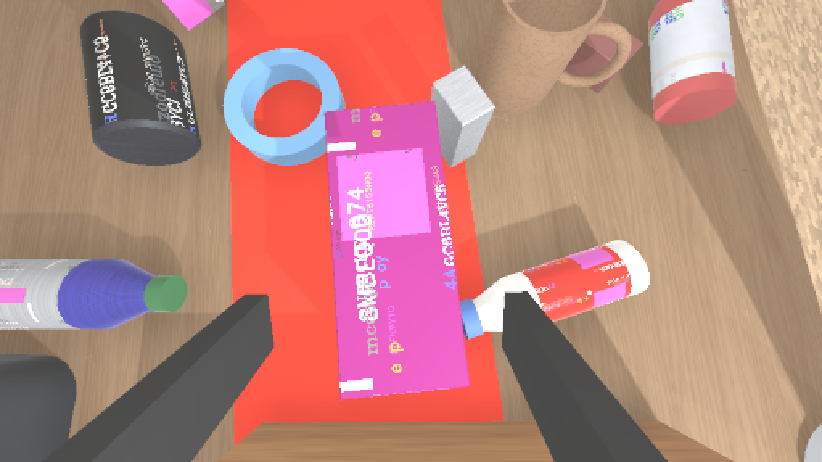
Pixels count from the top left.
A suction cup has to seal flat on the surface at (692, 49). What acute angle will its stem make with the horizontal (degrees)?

54

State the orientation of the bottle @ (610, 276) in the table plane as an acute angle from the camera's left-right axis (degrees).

18

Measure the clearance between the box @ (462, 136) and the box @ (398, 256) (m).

0.010

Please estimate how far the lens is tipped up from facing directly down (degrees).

10

